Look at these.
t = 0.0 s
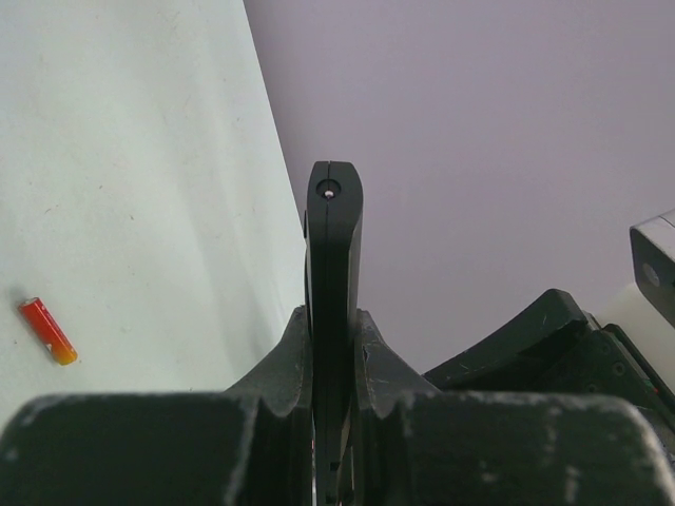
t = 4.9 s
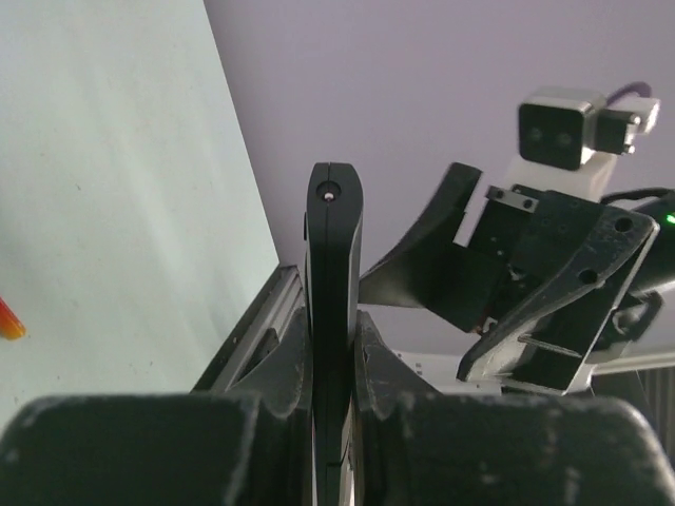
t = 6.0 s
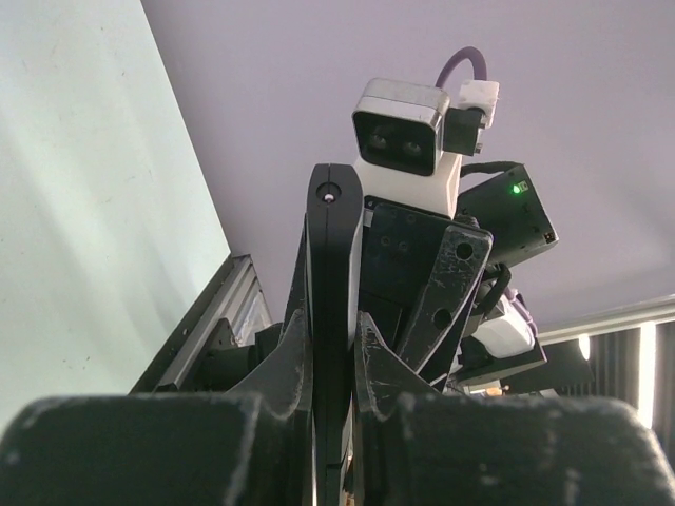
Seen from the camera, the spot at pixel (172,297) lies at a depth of 50 centimeters.
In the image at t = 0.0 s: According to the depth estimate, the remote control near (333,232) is 9 centimeters from the camera.
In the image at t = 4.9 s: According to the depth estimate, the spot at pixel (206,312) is 45 centimeters from the camera.
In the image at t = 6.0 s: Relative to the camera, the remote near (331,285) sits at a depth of 10 centimeters.
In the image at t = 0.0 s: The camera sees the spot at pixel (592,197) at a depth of 66 centimeters.
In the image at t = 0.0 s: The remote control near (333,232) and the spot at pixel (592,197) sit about 70 centimeters from each other.
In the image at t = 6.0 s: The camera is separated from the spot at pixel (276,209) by 76 centimeters.
